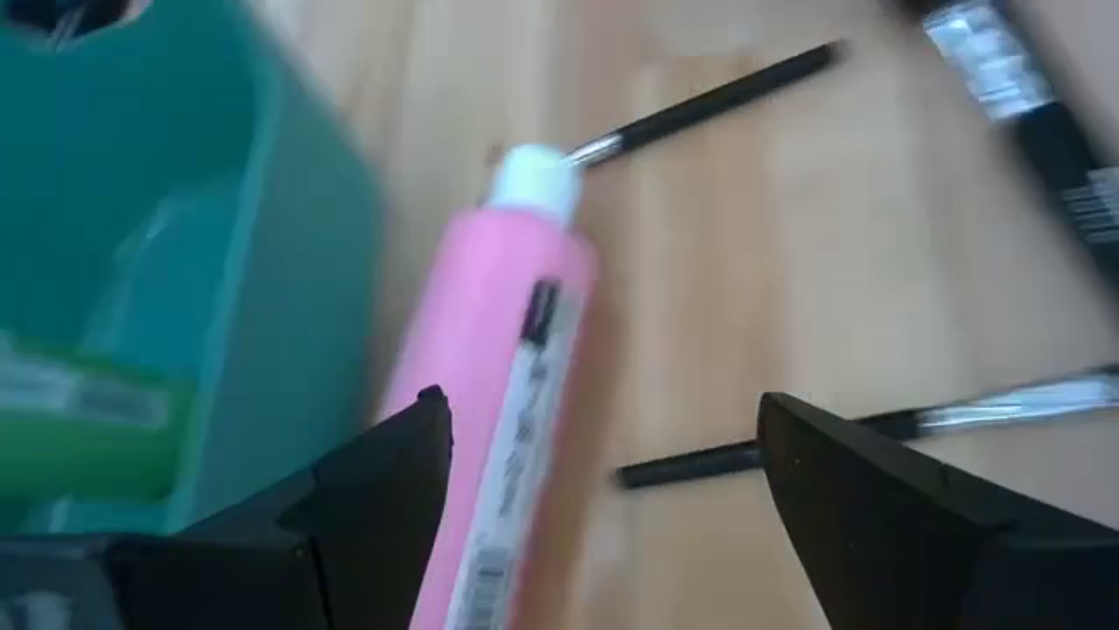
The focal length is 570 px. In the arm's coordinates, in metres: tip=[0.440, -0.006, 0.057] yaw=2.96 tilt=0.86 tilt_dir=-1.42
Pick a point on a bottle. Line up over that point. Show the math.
Bottle: at (492, 338)
Spot straight below the gripper: (674, 472)
Error right in the image ≈ -0.038 m
Error up in the image ≈ 0.031 m
Image right, in the arm's axes = (cos(yaw), sin(yaw)) = (cos(2.96), sin(2.96)) = (-0.984, 0.181)
Image up, in the arm's axes = (-sin(yaw), cos(yaw)) = (-0.181, -0.984)
Move = error right * image right + error up * image up = -0.038 * (-0.984, 0.181) + 0.031 * (-0.181, -0.984) = (0.032, -0.037) m
Goal = tip + move = (0.440, -0.006) + (0.032, -0.037) = (0.472, -0.043) m
Length of the move = sqrt(0.032^2 + (-0.037)^2) = 0.049 m
Lined up before the move (within 0.02 m)? 0.049 >= 0.02, so no
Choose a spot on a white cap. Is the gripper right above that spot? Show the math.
White cap: at (537, 181)
Spot straight below the gripper: (674, 472)
Error right in the image ≈ -0.028 m
Error up in the image ≈ 0.083 m
Image right, in the arm's axes = (cos(yaw), sin(yaw)) = (cos(2.96), sin(2.96)) = (-0.984, 0.181)
Image up, in the arm's axes = (-sin(yaw), cos(yaw)) = (-0.181, -0.984)
Move = error right * image right + error up * image up = -0.028 * (-0.984, 0.181) + 0.083 * (-0.181, -0.984) = (0.013, -0.087) m
Goal = tip + move = (0.440, -0.006) + (0.013, -0.087) = (0.453, -0.093) m
Length of the move = sqrt(0.013^2 + (-0.087)^2) = 0.088 m
Lined up (within 0.02 m)? 0.088 >= 0.02, so no
